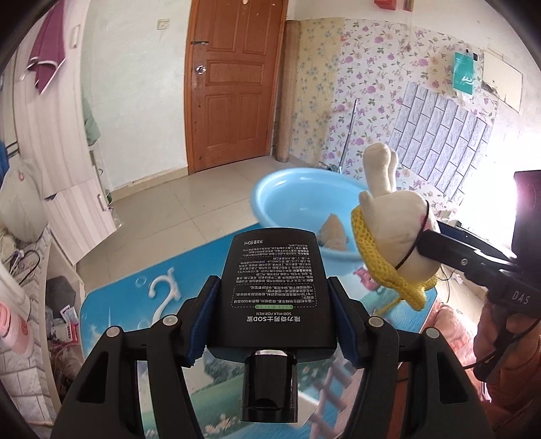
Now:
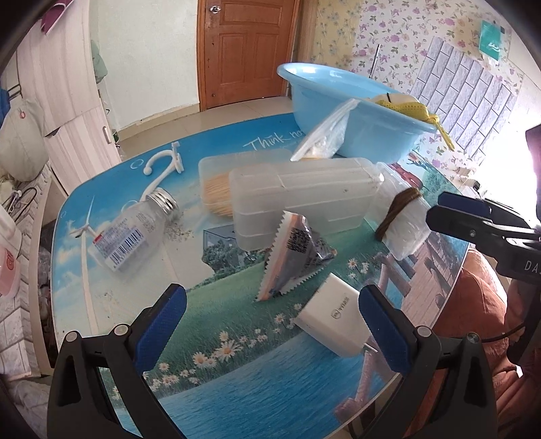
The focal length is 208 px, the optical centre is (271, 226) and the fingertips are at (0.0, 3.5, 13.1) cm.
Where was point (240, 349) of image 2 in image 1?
[233, 423]
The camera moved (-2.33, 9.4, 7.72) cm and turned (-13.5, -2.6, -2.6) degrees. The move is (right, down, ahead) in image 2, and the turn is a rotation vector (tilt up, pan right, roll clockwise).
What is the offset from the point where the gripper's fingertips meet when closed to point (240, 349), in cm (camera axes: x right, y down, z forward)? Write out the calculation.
Same point in image 1: (233, 423)
Lens distortion: too large to triangulate
Depth by eye: about 11.7 cm
Right of the camera: about -2.1 cm
Down from the camera: about 8.0 cm
Offset = (right, down, depth) - fingertips = (-2.1, 8.0, 11.7) - (0.0, 3.5, 13.1) = (-2.1, 4.5, -1.4) cm
Between the fingers? no
